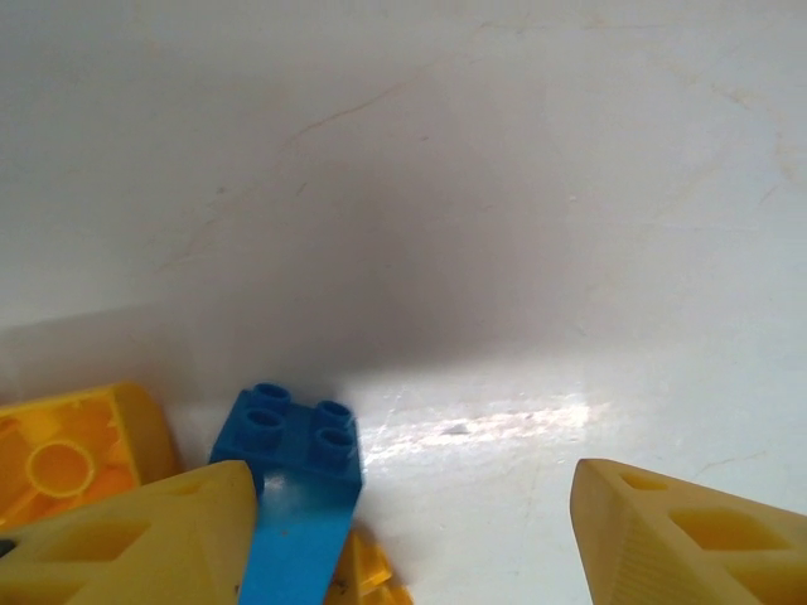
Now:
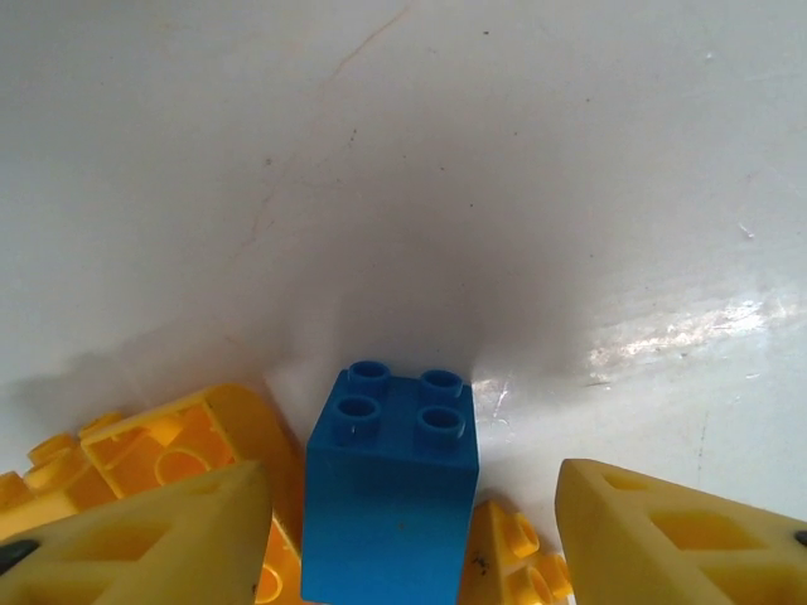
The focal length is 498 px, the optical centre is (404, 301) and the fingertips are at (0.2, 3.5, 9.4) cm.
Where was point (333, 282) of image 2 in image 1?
[253, 306]
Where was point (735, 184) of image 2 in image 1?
[580, 293]
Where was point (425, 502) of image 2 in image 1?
[313, 508]
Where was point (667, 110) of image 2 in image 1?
[542, 227]
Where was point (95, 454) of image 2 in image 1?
out of view
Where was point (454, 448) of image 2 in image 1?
[344, 465]
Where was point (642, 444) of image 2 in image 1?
[487, 489]
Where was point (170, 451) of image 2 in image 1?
[52, 443]
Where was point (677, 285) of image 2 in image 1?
[532, 361]
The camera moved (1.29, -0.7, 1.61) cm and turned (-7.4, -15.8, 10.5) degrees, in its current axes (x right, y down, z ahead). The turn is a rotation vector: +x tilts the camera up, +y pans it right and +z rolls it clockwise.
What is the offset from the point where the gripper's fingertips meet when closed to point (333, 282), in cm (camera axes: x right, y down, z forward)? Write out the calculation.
Match in image 1: (253, 306)
Lens distortion: small
With the camera's turn undone = (253, 306) rotated by (7.4, 15.8, -10.5) degrees = (391, 257)
Parallax in x = 391 − 333 = 58 px
Pixels from centre = 391 − 404 = -13 px
Depth = (focal length × move right − pixels from centre × move ahead) / parallax = (498 × 1.29 − (-13) × 1.61) / 58 = (642.42 − (-20.93)) / 58 = 663.35 / 58 = 11.4 cm
Right of the camera = (x − centre x) × depth / focal length = (333 − 404) × 11.4 / 498 = -1.6 cm
Down from the camera = (y − centre y) × depth / focal length = (282 − 301) × 11.4 / 498 = -0.4 cm
Offset = (right, down, depth) − fingertips = (-1.6, -0.4, 11.4) − (0.2, 3.5, 9.4) = (-1.8, -3.9, 2.0) cm
Between the fingers? no
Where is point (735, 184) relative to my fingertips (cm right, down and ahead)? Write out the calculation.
Match in image 1: (580, 293)
Lens distortion: small, but the parallax is too slight for a reliable depth
Depth ≈ 10.0 cm
Right of the camera = (x − centre x) × depth / focal length = (735 − 404) × 10.0 / 498 = 6.6 cm
Down from the camera = (y − centre y) × depth / focal length = (184 − 301) × 10.0 / 498 = -2.3 cm
Offset = (right, down, depth) − fingertips = (6.6, -2.3, 10.0) − (0.2, 3.5, 9.4) = (6.4, -5.8, 0.6) cm
Between the fingers? no
